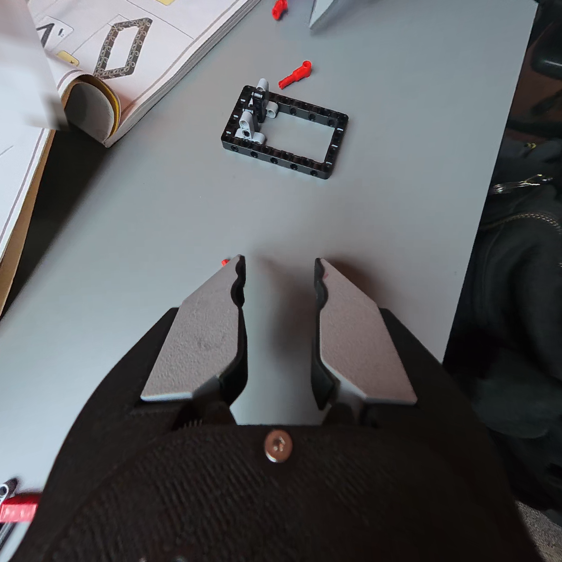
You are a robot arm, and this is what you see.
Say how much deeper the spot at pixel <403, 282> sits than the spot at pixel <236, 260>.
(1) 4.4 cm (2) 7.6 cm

(1)

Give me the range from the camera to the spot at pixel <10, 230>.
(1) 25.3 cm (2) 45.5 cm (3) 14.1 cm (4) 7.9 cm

(3)

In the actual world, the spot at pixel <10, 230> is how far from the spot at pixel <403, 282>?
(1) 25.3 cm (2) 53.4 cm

(1)

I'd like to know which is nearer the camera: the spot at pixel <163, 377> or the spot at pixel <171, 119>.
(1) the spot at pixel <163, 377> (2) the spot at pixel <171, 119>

(1)

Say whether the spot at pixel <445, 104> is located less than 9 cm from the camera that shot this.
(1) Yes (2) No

(2)

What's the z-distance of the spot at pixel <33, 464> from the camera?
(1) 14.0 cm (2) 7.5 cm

(1)

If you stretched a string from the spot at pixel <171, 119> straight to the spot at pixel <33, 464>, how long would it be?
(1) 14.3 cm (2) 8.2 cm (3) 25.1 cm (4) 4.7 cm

(3)

